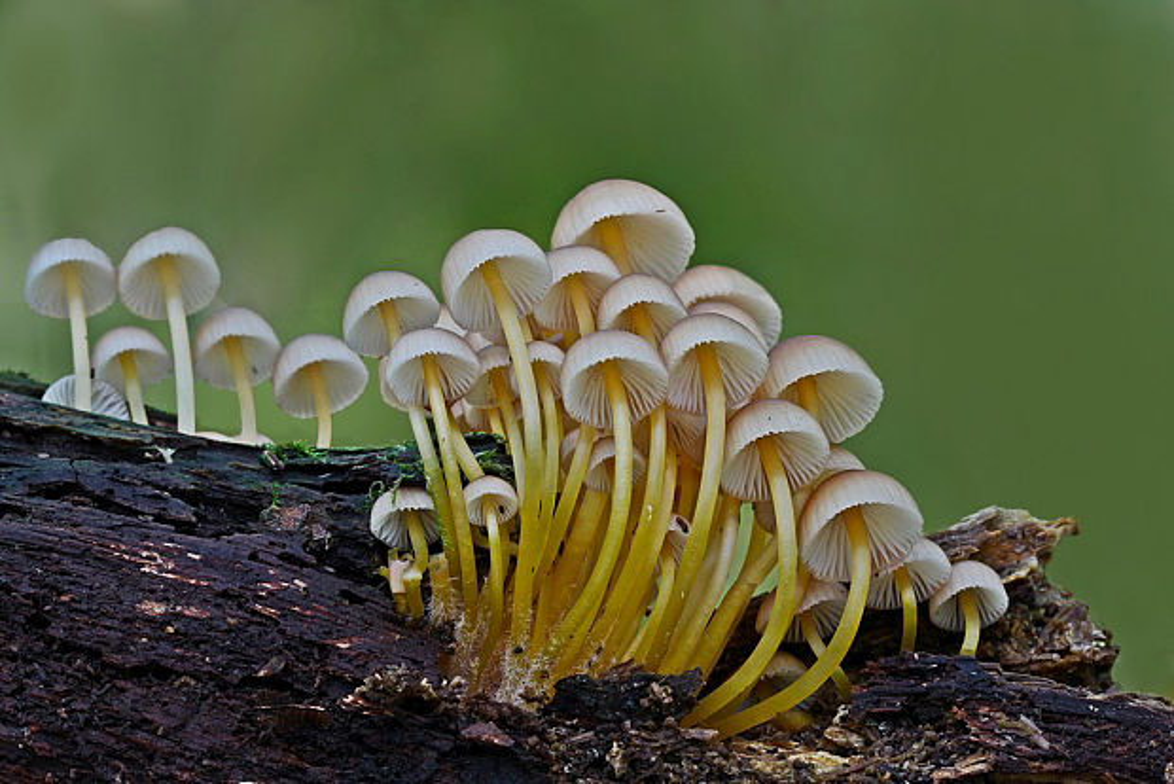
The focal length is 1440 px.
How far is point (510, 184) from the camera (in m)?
0.340
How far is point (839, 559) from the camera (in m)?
0.218
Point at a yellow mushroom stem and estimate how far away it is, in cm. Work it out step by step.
Pixel: (527, 459)
Opposite edges: (493, 262), (527, 637)
Apparent size = sqrt((527 - 493)**2 + (637 - 262)**2) = 377 px
Real size ~ 5.4 cm
Distance = focal length * real size / apparent size = 1440 * 5.4 / 377 = 20.6 cm
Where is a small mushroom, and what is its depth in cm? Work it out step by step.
Pixel: (171, 296)
Opposite edges: (161, 230), (190, 432)
Apparent size = sqrt((190 - 161)**2 + (432 - 230)**2) = 204 px
Real size ~ 3.8 cm
Distance = focal length * real size / apparent size = 1440 * 3.8 / 204 = 26.8 cm
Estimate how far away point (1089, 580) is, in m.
0.334
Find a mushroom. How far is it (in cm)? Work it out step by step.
Pixel: (502, 302)
Opposite edges: (491, 230), (521, 642)
Apparent size = sqrt((521 - 491)**2 + (642 - 230)**2) = 413 px
Real size ~ 6.3 cm
Distance = focal length * real size / apparent size = 1440 * 6.3 / 413 = 22.0 cm
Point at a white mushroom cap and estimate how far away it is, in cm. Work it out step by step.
Pixel: (635, 222)
Opposite edges: (565, 205), (693, 247)
Apparent size = sqrt((693 - 565)**2 + (247 - 205)**2) = 135 px
Real size ~ 2.2 cm
Distance = focal length * real size / apparent size = 1440 * 2.2 / 135 = 23.5 cm
